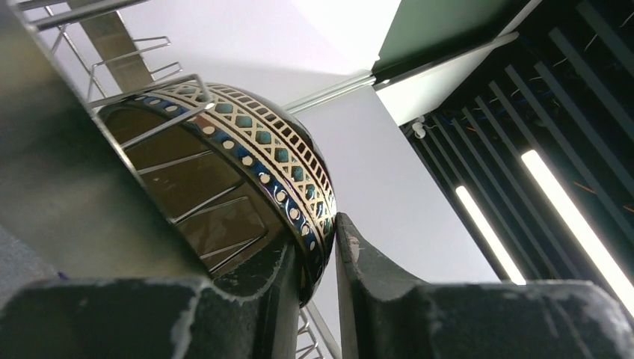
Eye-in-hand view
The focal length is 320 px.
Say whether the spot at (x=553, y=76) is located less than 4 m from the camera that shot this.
yes
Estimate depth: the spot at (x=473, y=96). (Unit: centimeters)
~217.4 cm
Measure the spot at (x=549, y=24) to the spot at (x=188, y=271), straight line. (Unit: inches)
~80.1 in
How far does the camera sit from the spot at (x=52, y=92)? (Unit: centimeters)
~6.4 cm
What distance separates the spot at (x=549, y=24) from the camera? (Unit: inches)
~61.9 in
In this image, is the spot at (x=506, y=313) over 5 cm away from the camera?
no
